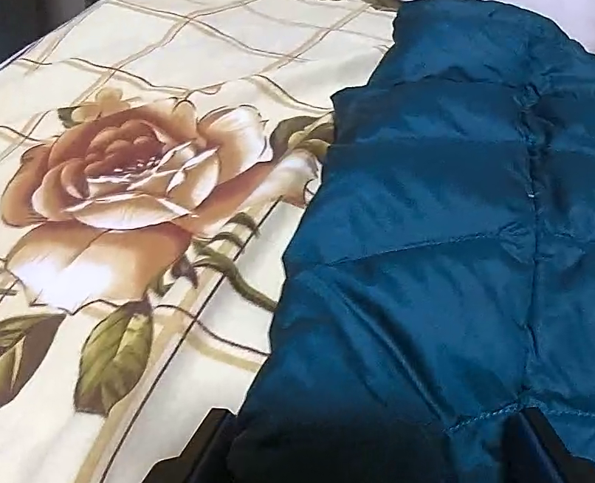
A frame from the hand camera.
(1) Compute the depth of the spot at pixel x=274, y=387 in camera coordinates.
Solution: 4.5 inches.
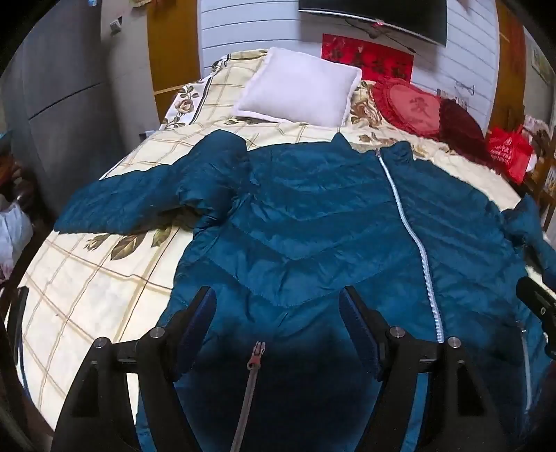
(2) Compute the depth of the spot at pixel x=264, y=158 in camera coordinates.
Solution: 14.4 inches.
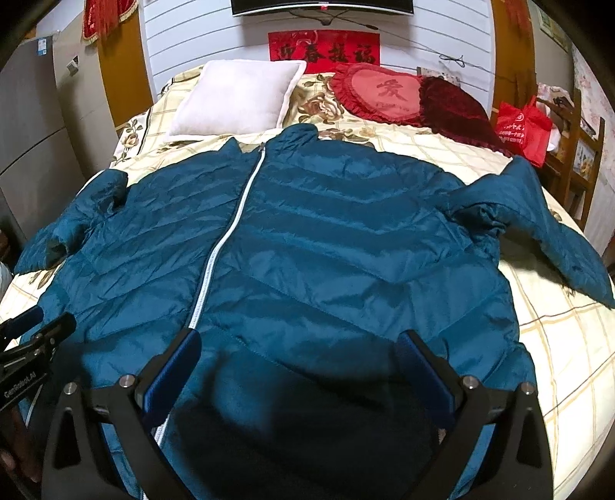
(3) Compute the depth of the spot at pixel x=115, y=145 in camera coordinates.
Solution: 40.2 inches.
